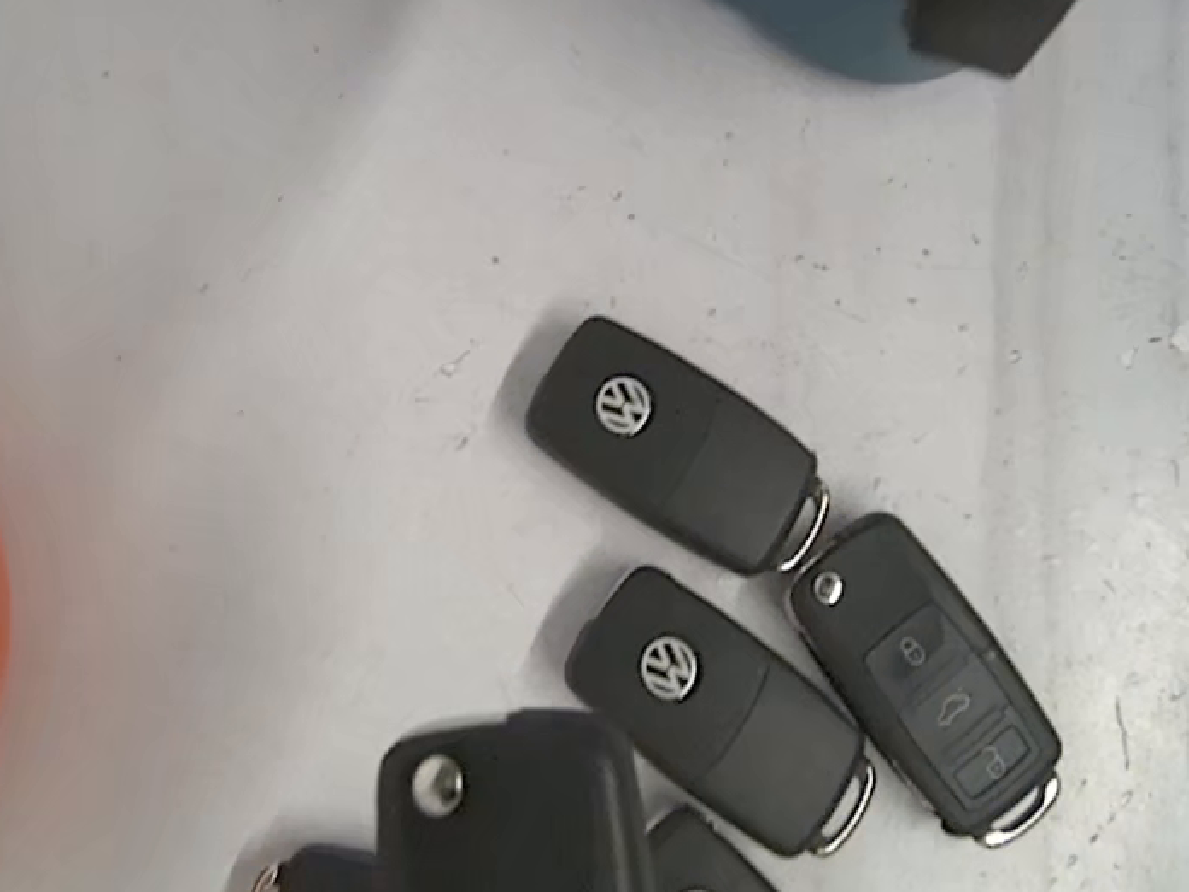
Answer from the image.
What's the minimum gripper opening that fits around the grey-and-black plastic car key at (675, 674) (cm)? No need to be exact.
3 cm.

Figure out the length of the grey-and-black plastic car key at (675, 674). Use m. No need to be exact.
0.07 m.

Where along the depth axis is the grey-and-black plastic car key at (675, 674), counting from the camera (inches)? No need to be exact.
9 in.

